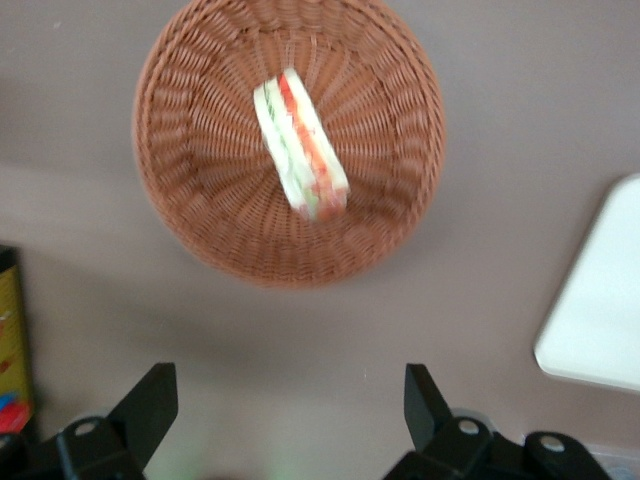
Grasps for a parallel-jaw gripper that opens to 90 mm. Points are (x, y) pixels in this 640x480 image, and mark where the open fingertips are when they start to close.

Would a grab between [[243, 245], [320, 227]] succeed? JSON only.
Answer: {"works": false, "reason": "slips"}

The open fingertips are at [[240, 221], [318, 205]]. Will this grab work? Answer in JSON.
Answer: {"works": false, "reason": "finger_hits_object"}

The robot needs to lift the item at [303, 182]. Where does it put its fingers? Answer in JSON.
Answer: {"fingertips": [[267, 188], [354, 149]]}

